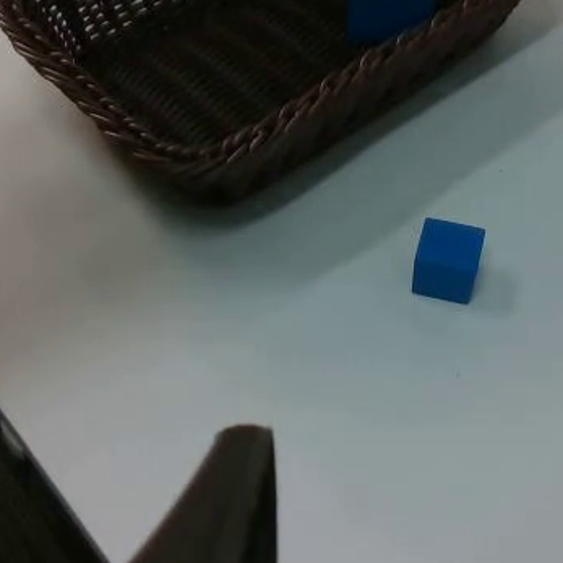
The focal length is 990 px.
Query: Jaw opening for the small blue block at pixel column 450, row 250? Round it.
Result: 3 cm.
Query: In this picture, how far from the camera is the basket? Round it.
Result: 61 cm.
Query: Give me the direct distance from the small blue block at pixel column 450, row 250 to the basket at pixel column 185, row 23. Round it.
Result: 25 cm.
